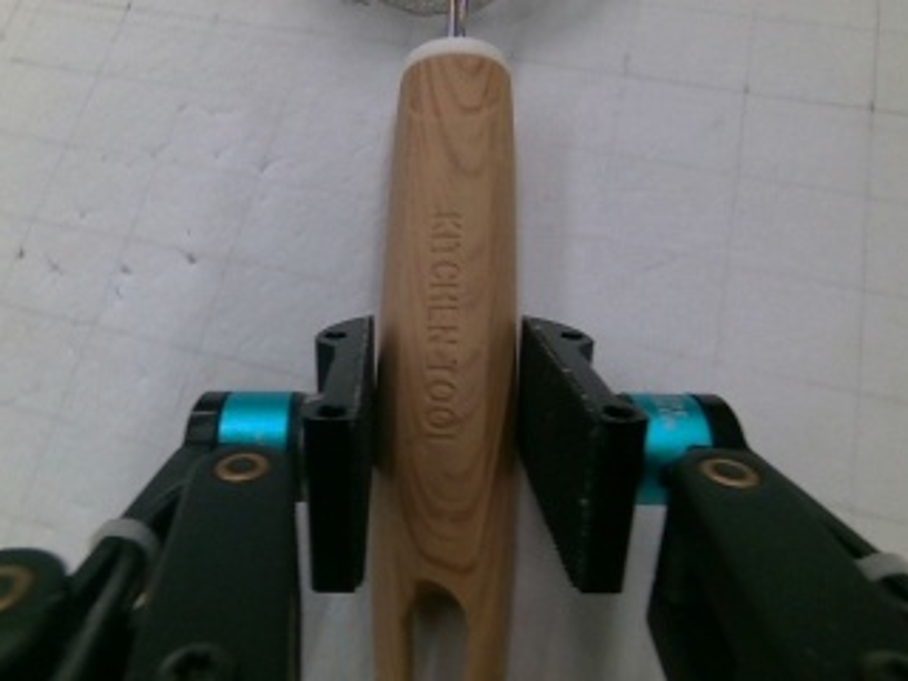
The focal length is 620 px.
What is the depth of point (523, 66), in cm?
13.5
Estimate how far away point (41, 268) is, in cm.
13.3
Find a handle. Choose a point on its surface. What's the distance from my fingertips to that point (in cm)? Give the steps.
Where the fingertips would meet: at (441, 381), depth ≈ 11.4 cm
Handle: at (444, 480), depth ≈ 8.6 cm
Ahead = object depth - fingertip depth = 8.6 - 11.4 = -2.8 cm
Right of the fingertips ≈ -0.2 cm
Down from the fingertips ≈ 1.2 cm
Straight-line distance = √(ahead² + right² + down²) = √((-2.8)² + (-0.2)² + 1.2²) = 3.1 cm
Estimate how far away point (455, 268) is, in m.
0.093
